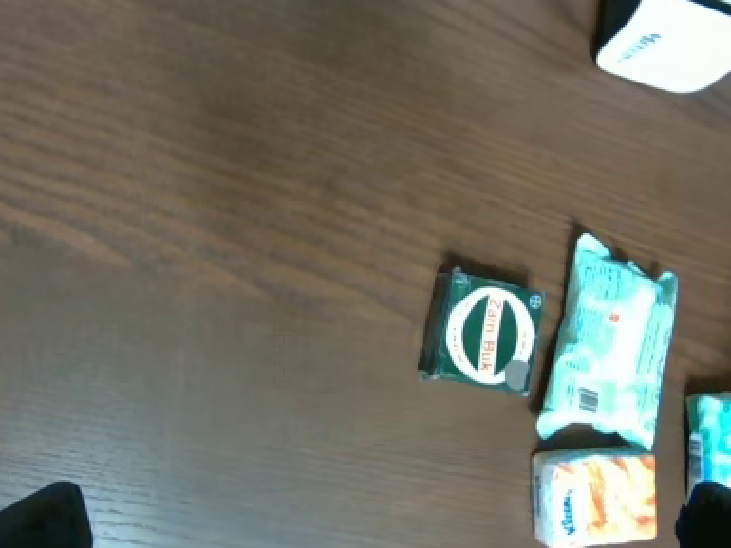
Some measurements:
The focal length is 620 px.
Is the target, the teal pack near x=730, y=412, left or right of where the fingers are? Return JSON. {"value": "right"}
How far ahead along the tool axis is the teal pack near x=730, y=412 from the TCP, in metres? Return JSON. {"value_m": 0.261}
